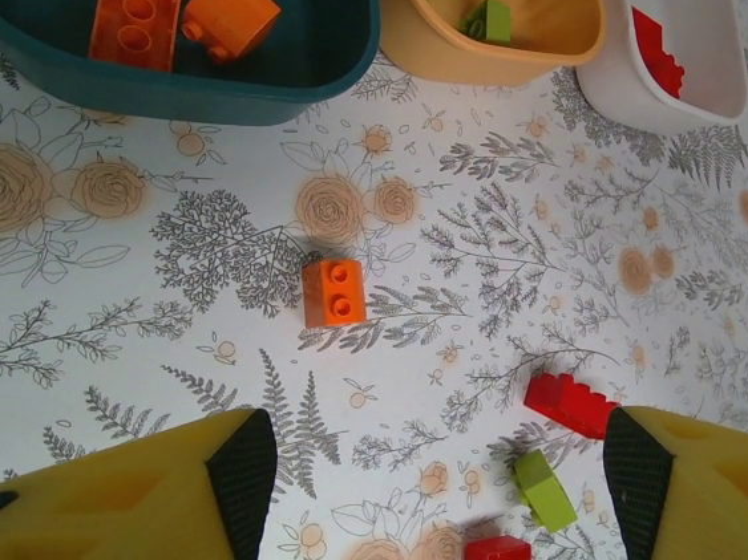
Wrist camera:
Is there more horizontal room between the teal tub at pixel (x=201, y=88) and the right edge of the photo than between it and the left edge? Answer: yes
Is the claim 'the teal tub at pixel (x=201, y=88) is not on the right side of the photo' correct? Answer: yes
